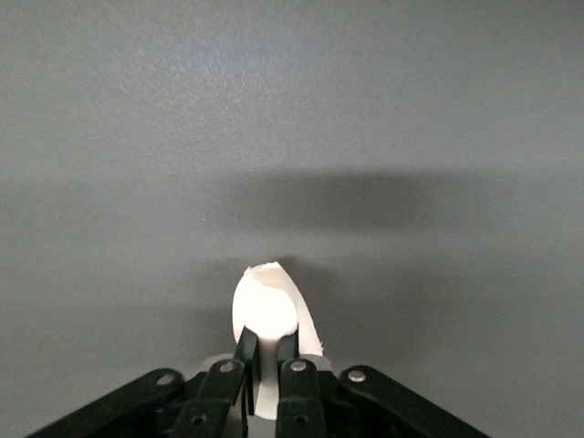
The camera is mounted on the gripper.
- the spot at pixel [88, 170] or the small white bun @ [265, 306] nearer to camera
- the small white bun @ [265, 306]
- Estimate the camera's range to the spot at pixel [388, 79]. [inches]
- ~7 inches
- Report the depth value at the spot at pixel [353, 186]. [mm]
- ~179 millimetres
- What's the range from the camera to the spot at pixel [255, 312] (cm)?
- ~14 centimetres
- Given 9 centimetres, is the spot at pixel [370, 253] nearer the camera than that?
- no
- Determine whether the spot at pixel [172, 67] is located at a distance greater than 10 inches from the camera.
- no
